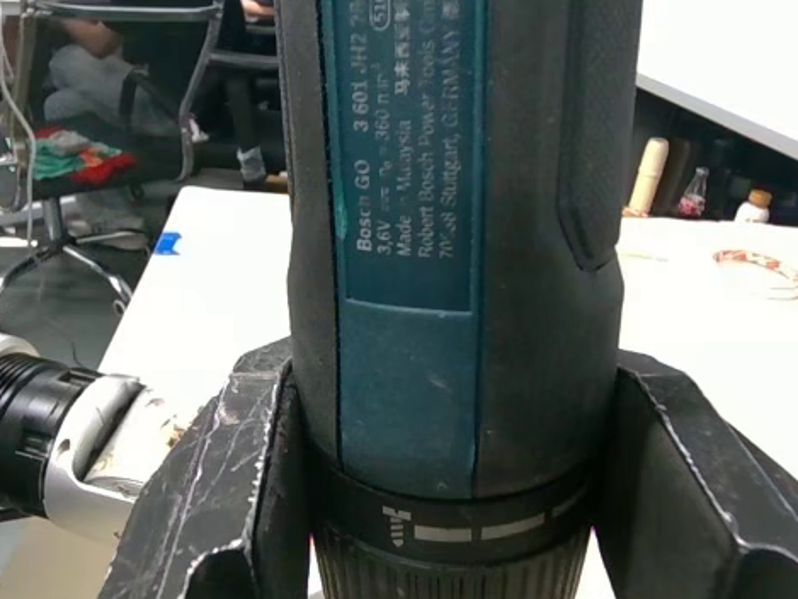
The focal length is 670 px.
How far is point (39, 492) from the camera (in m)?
0.229
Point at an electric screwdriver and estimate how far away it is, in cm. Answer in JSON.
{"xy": [458, 14], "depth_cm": 5.6}
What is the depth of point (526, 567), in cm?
7.5
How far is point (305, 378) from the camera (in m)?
0.071
